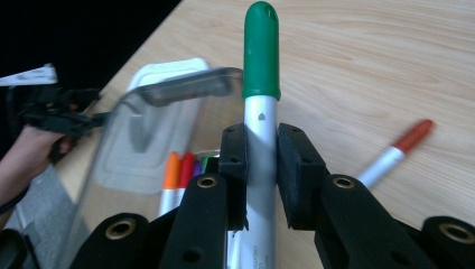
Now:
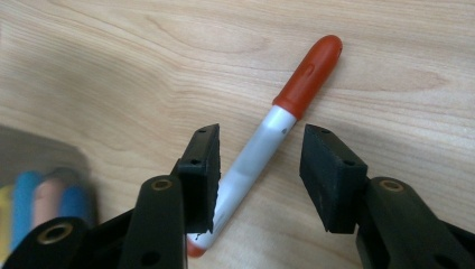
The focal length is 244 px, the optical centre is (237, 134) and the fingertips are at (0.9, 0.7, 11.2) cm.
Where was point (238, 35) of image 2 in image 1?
[369, 106]
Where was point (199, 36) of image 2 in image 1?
[346, 102]
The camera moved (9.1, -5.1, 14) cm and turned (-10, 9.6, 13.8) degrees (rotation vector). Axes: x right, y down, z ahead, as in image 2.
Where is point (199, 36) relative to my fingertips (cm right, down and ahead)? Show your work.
Match in image 1: (346, 102)
Lens distortion: small
Without the rotation = (346, 102) rotated by (10, -9.6, -13.8) degrees = (289, 40)
Disparity in x = 289 - 199 = 90 px
Pixels from centre = 289 - 237 = 52 px
Depth = (focal length * move right - pixels from centre * move ahead) / disparity = (244 * 9.1 - 52 * 14) / 90 = (2220.4 - 728) / 90 = 1492.4 / 90 = 16.6 cm
Right of the camera = (x - centre x) * depth / focal length = (199 - 237) * 16.6 / 244 = -2.6 cm
Down from the camera = (y - centre y) * depth / focal length = (36 - 134) * 16.6 / 244 = -6.7 cm
Offset = (right, down, depth) - fingertips = (-2.6, -6.7, 16.6) - (0.9, 0.7, 11.2) = (-3.5, -7.4, 5.4) cm
Between the fingers? no
